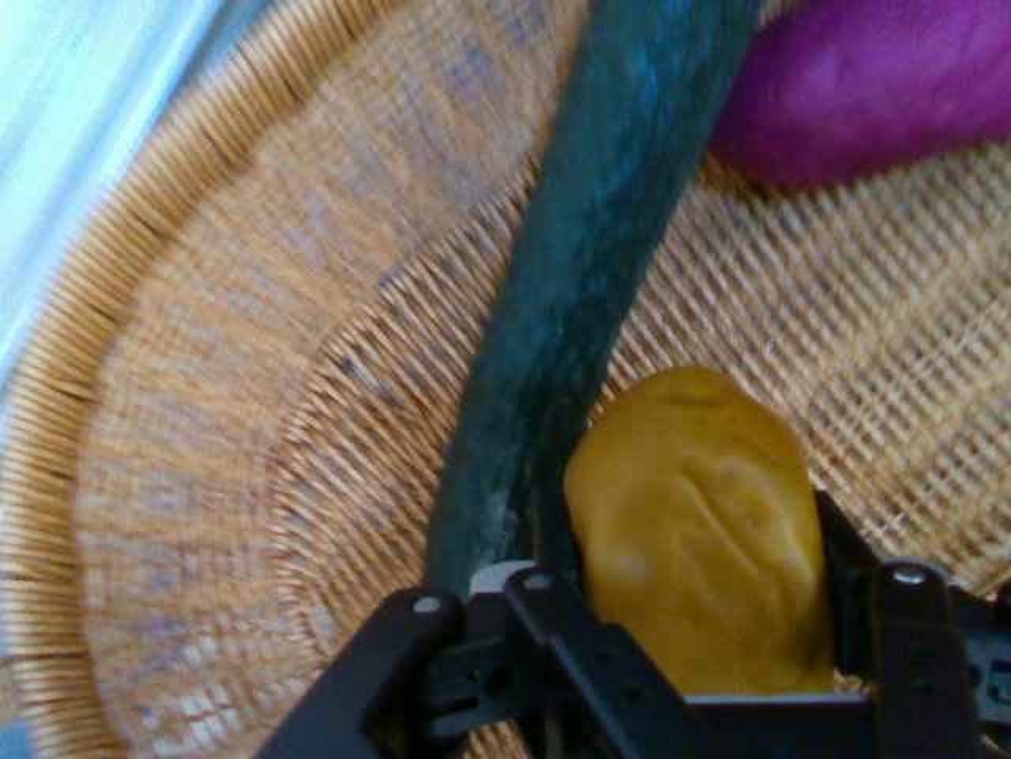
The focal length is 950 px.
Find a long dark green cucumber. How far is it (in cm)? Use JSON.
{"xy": [657, 62], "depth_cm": 21.6}
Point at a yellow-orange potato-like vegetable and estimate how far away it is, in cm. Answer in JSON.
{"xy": [689, 494], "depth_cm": 15.6}
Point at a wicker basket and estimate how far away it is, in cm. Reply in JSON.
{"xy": [244, 367], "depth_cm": 29.9}
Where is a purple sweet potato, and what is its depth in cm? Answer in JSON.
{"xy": [855, 87], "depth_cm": 23.2}
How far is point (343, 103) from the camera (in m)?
0.264
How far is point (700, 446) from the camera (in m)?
0.161
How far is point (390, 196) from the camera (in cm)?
28.8
